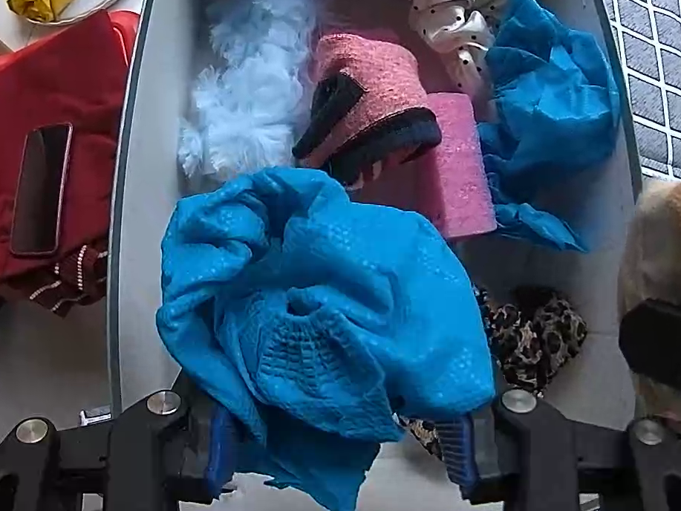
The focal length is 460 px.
- the pink knit hat @ [373, 118] grasp width: 5.6cm.
- line length the pink sponge @ [443, 185] to the phone @ [47, 145]: 48.0cm.
- estimated depth of the pink knit hat @ [373, 118]: 18.2cm.
- nearer the camera, the phone @ [47, 145] or the pink sponge @ [443, 185]: The pink sponge.
